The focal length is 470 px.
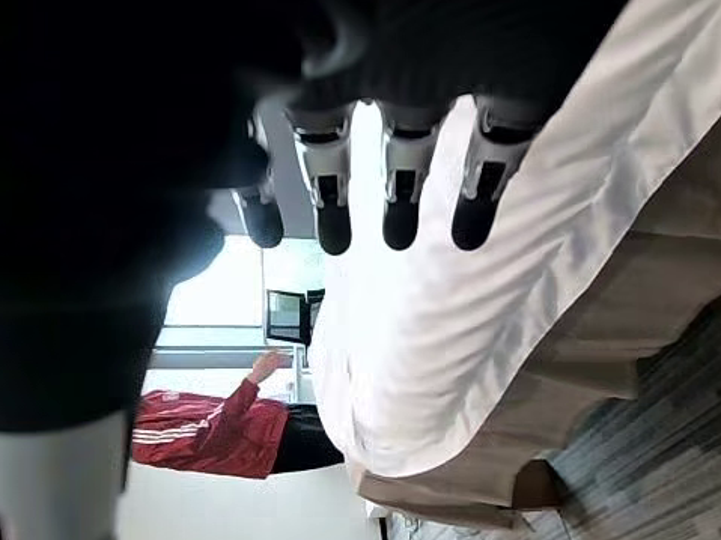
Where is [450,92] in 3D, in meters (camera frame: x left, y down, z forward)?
(-0.014, -0.028, 0.081)

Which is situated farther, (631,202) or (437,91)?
(631,202)

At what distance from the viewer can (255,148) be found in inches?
2.73

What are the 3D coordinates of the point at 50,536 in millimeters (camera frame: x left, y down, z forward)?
(45, 38, 62)

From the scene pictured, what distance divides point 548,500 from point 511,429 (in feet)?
1.545

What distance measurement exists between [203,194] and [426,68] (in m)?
0.040

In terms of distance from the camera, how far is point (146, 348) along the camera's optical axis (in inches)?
2.46

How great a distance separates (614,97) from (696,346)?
585 mm

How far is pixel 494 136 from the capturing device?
4.75 inches

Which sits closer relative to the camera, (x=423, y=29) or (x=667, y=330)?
(x=423, y=29)

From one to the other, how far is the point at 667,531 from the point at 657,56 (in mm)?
756

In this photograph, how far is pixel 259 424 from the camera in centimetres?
158.0

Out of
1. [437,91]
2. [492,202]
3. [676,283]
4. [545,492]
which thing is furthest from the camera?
[545,492]

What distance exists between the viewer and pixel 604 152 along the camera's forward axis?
1.067 feet

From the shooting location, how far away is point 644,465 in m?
0.786

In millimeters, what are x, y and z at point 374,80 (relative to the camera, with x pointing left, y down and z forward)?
(-2, -30, 80)

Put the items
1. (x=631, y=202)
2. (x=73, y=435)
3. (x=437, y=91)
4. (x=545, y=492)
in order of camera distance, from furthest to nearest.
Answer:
(x=545, y=492) > (x=631, y=202) > (x=437, y=91) > (x=73, y=435)

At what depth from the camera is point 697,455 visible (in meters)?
0.692

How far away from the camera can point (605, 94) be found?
0.986ft

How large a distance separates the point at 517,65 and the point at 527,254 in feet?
1.065

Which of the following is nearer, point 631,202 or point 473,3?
point 473,3

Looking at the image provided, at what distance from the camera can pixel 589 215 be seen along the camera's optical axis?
0.355 metres
